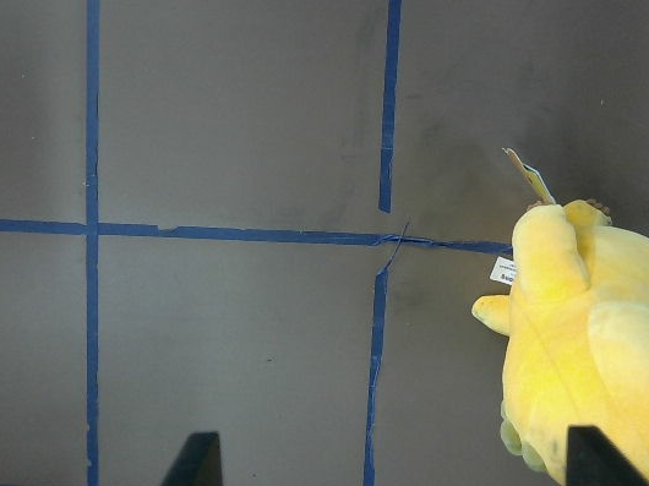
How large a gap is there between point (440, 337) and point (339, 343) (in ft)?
0.28

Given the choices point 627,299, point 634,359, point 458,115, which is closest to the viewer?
point 634,359

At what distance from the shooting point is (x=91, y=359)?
1.624 feet

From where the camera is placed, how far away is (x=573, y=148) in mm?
459

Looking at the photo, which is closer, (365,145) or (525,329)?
(525,329)

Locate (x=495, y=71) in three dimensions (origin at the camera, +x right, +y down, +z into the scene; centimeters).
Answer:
(13.9, -13.9, 45.5)

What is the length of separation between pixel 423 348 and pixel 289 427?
0.13 m

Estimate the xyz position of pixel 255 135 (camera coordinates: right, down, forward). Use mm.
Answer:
(-57, -88, 468)

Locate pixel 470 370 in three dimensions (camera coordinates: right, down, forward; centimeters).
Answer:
(12.5, 10.9, 48.3)

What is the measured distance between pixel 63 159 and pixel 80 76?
0.07m

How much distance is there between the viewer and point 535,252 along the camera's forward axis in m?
0.34

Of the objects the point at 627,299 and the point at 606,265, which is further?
the point at 606,265

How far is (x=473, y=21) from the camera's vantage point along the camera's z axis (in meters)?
0.45

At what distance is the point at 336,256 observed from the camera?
47.7 cm

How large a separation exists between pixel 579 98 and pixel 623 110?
0.04 metres

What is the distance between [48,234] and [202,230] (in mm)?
129

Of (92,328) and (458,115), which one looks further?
(92,328)

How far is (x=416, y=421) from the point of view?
490 mm

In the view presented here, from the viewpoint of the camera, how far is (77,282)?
488mm

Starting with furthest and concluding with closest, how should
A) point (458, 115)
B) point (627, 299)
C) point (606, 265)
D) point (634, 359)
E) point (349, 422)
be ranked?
point (349, 422)
point (458, 115)
point (606, 265)
point (627, 299)
point (634, 359)

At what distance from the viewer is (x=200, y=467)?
5.06 inches

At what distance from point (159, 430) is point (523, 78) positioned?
0.43 meters

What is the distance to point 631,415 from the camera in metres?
0.28
